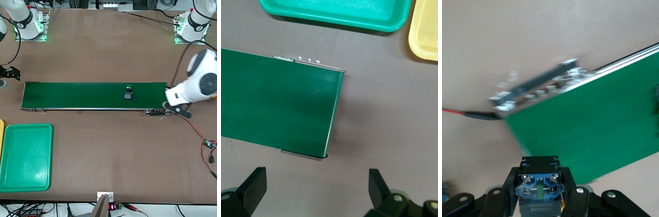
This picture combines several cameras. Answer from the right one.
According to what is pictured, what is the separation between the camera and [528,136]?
0.769 feet

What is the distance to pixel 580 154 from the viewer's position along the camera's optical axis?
0.249 meters

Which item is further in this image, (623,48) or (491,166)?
(491,166)

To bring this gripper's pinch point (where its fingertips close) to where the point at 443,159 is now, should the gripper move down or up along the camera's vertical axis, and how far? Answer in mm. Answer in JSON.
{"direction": "down", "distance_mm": 26}

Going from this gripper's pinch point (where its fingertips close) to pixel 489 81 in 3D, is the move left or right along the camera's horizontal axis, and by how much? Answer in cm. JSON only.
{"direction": "left", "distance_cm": 8.5}

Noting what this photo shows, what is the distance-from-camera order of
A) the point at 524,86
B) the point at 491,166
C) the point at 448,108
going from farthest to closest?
the point at 491,166, the point at 448,108, the point at 524,86

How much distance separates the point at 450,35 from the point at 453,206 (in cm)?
22.9

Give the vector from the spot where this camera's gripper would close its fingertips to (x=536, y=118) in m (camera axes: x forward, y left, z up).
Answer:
(0.063, 0.009, 0.051)

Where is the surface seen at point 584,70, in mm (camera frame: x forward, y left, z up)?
(268, -52, 58)

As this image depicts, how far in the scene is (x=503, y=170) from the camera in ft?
1.068

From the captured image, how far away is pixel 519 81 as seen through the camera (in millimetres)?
276

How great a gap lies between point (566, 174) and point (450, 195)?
296 millimetres

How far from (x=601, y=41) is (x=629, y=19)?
54 mm

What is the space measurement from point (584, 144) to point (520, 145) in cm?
8.8

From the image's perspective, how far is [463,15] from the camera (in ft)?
0.780

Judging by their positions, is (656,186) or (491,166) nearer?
(491,166)

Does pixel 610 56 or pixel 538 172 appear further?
pixel 610 56

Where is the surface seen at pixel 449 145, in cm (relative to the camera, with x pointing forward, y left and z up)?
(29.7, 17.2, -6.2)

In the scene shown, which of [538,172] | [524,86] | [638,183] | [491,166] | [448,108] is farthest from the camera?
[638,183]

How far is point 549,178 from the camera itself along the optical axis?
13.6cm

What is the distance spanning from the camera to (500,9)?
9.46 inches

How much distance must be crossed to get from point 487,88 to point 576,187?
211 mm

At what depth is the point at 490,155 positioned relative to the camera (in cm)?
31.2

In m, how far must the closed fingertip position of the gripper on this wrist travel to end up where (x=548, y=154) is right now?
0.082

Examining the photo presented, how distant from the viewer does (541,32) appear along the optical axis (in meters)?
0.256

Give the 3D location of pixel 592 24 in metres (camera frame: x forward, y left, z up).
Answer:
(0.260, -0.063, 0.125)

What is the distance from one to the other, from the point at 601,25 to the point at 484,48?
17.6 centimetres
